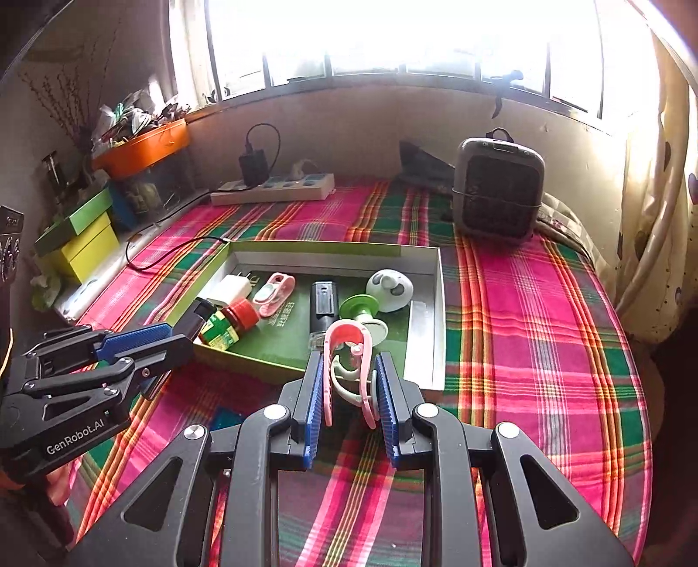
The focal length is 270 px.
How far back from the lens is the pink clip at x=346, y=331? [centimetres]
Answer: 12.4
i need the depth for the surface at x=368, y=406
[centimetres]
Answer: 10.8
Quick one: depth of the surface at x=144, y=421? [centimetres]
Answer: 17.1
Based on this photo, what's the distance between the pink clip at x=346, y=331 and the surface at x=296, y=352? [centimetres]
Answer: 11.0
